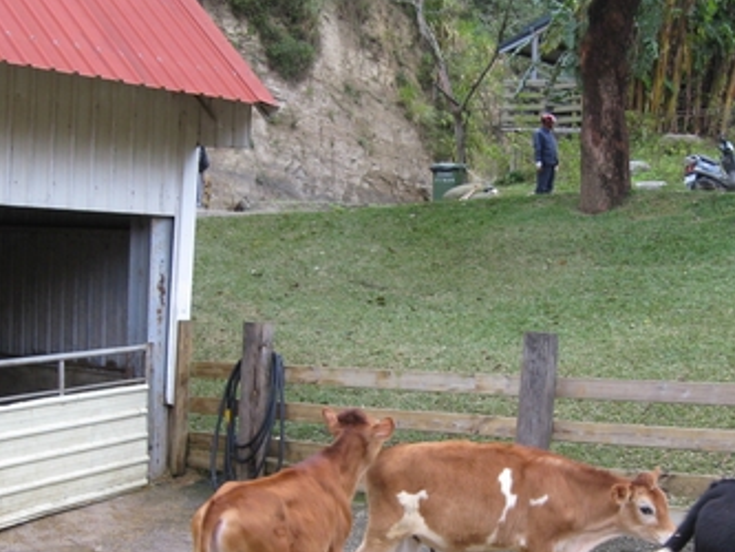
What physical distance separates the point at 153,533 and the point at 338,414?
9.50 ft

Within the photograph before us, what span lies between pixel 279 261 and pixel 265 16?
16.5m

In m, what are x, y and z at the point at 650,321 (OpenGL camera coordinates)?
(3.31, -0.53, -15.24)

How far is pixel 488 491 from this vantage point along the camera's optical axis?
8.36m

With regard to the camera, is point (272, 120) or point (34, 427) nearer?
point (34, 427)

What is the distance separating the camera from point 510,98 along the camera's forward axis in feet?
133

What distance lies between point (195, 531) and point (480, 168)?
31699 mm

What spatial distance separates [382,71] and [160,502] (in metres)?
28.0

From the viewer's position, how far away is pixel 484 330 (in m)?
15.6

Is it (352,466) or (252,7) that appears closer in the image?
(352,466)

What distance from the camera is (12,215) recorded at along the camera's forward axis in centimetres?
1449

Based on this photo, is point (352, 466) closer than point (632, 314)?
Yes

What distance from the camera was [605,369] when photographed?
13161 millimetres

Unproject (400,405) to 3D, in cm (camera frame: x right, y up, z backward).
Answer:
(33, -130, -1312)

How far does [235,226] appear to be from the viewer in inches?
882

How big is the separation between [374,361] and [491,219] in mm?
7767

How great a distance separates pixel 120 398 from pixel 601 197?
11443 millimetres

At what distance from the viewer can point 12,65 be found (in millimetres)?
10933

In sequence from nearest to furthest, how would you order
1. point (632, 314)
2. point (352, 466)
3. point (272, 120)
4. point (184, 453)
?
1. point (352, 466)
2. point (184, 453)
3. point (632, 314)
4. point (272, 120)

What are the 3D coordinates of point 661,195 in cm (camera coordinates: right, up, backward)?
(488, 134, -2171)

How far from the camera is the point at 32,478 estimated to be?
35.2 ft

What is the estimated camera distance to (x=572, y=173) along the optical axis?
30.5 m

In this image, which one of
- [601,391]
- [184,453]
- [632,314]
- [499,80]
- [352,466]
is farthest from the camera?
[499,80]
